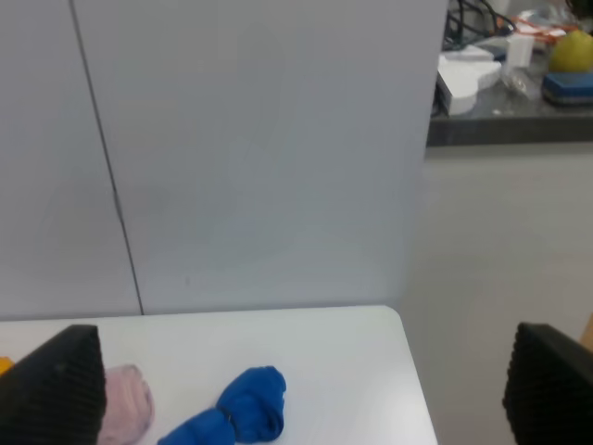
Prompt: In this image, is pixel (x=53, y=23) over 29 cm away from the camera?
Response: yes

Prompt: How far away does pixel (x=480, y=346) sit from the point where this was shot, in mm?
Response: 1102

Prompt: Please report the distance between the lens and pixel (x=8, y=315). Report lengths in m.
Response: 0.829

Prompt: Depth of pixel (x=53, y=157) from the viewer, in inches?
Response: 26.2

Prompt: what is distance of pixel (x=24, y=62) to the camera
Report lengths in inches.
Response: 23.3

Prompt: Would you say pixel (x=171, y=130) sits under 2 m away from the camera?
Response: yes

